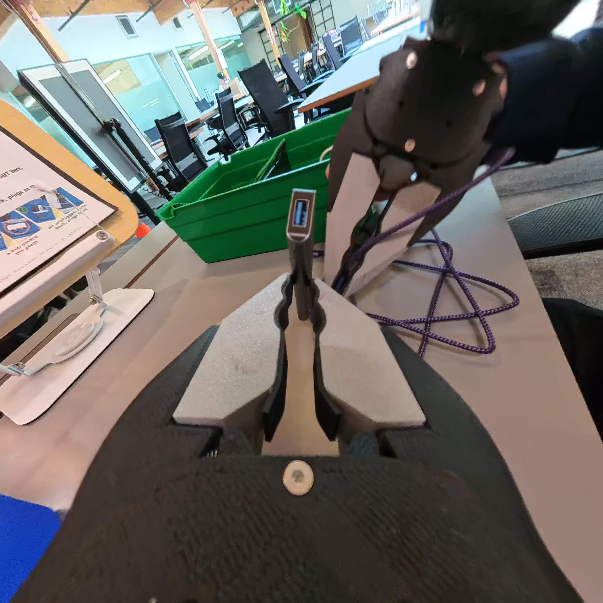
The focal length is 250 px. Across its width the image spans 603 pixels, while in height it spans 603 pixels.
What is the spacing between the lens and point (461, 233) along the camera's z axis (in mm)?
268

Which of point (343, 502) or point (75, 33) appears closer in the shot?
point (343, 502)

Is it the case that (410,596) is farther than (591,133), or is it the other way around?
(591,133)

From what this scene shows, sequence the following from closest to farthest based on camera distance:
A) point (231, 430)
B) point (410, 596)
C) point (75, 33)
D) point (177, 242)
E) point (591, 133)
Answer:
1. point (410, 596)
2. point (231, 430)
3. point (591, 133)
4. point (177, 242)
5. point (75, 33)

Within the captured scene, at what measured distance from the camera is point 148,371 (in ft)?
0.956

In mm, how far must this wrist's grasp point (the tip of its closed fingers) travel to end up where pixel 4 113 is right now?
451

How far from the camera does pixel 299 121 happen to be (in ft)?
12.440

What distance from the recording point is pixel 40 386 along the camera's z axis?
342 mm

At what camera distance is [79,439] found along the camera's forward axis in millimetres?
255

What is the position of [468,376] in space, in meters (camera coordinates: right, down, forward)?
(0.113, 0.051, 0.171)

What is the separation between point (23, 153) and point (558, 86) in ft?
1.798

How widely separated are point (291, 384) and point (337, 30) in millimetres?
7064

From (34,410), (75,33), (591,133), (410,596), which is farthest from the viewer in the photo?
(75,33)

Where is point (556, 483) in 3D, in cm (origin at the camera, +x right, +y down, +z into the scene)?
(12.5, 8.9, 12.4)

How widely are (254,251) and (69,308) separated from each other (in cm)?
43.4

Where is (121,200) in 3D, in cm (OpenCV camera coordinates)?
(-25.5, -14.3, 35.9)

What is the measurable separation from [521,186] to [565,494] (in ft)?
6.246

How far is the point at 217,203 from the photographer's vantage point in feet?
1.070

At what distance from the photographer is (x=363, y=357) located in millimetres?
82

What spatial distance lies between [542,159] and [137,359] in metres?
0.481

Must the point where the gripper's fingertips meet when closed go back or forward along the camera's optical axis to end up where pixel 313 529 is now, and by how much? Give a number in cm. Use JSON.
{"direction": "back", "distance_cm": 10.9}

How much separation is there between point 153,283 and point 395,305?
41.7 cm

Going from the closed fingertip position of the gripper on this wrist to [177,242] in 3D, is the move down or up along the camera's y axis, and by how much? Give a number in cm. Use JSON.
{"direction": "up", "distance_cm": 11.6}

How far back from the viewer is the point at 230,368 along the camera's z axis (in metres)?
0.078

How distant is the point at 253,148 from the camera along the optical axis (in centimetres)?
46.3

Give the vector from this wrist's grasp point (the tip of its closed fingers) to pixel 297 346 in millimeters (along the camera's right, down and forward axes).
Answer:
(-3, 58, 88)

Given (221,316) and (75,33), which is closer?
(221,316)
